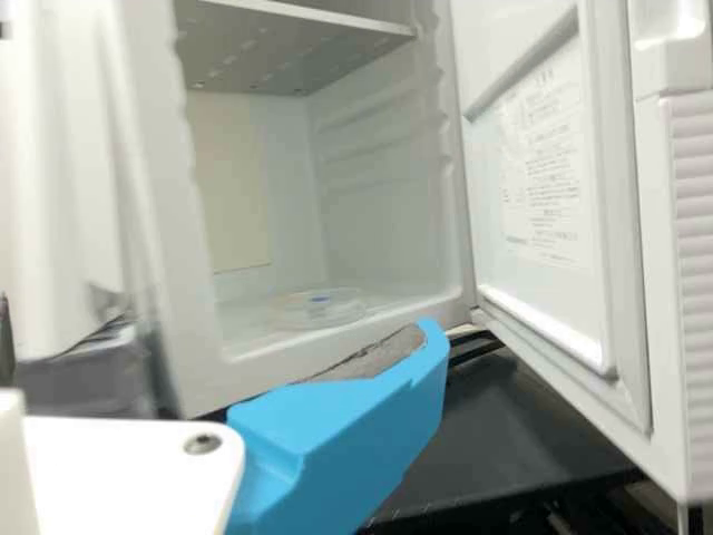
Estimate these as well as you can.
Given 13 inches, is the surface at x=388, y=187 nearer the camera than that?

No

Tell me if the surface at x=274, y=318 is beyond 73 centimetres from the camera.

No

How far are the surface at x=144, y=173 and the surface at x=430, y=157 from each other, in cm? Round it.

30 centimetres

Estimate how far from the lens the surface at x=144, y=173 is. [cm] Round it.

33 centimetres

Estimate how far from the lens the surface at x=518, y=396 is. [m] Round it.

0.40 metres

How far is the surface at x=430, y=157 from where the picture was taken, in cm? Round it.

53 centimetres

